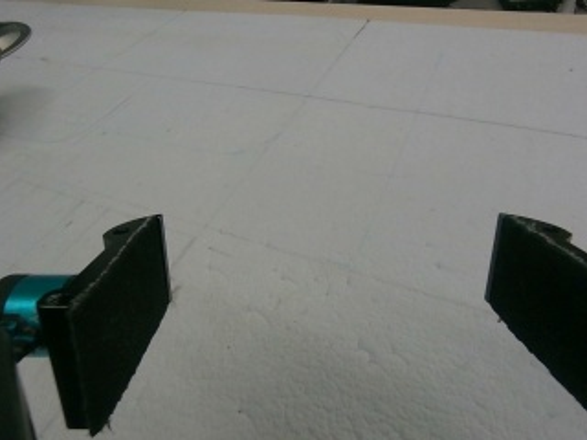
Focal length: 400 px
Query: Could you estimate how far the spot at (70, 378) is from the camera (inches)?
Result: ~2.5 inches
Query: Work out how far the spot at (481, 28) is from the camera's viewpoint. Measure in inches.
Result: ~12.1 inches
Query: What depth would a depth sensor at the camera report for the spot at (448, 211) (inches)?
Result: ~7.3 inches
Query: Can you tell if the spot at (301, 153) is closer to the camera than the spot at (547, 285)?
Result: no
